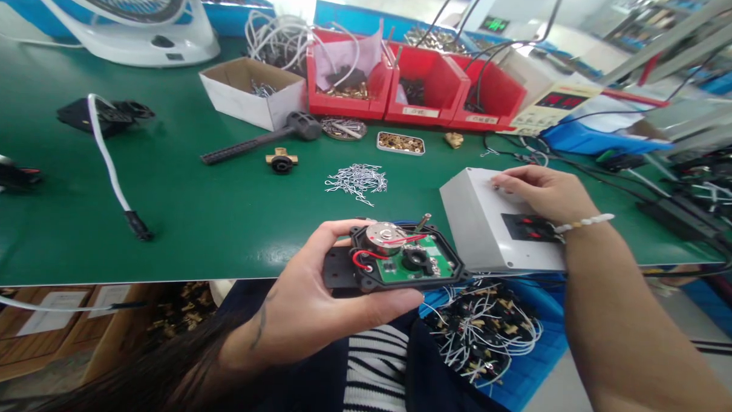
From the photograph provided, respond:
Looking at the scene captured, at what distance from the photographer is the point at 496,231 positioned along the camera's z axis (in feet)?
0.83

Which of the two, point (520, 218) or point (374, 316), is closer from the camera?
point (374, 316)

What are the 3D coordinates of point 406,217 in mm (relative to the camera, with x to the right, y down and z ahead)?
(64, 26, 324)

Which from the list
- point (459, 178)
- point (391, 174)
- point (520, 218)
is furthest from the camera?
point (391, 174)

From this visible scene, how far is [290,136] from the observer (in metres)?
0.36

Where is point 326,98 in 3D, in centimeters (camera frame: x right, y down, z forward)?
(-7.9, -27.7, 38.1)

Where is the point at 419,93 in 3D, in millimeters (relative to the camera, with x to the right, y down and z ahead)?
(143, -408, 560)

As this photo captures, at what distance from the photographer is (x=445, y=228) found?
331 millimetres

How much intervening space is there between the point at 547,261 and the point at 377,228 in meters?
0.25

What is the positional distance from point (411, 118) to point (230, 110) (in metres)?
0.37

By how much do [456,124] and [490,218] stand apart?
351 millimetres

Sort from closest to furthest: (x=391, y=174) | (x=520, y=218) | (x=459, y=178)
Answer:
(x=520, y=218) → (x=459, y=178) → (x=391, y=174)

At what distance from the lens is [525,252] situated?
0.24 metres

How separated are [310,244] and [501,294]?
1.06 metres

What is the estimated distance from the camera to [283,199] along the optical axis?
0.993 ft

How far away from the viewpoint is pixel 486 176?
312 millimetres

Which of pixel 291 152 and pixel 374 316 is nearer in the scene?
pixel 374 316

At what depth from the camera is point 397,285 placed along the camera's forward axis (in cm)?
10.1

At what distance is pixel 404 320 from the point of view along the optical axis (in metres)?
0.34

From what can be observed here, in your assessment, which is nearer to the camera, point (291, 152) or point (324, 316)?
point (324, 316)

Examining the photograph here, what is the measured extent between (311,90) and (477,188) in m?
0.38

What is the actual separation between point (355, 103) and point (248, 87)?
0.759 feet

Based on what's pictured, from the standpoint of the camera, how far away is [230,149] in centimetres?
29.7
